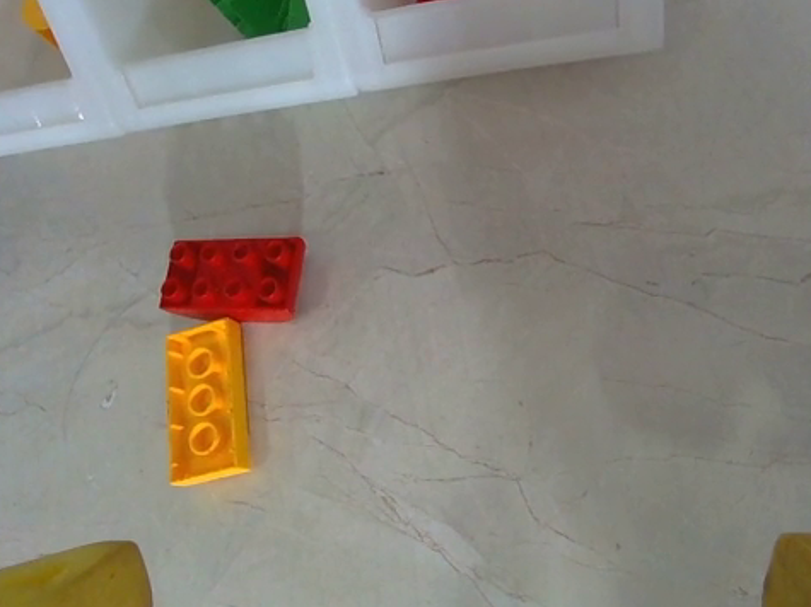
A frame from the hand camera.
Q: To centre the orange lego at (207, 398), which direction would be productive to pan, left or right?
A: left
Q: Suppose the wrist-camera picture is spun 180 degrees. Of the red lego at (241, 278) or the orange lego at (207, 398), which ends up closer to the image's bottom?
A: the red lego
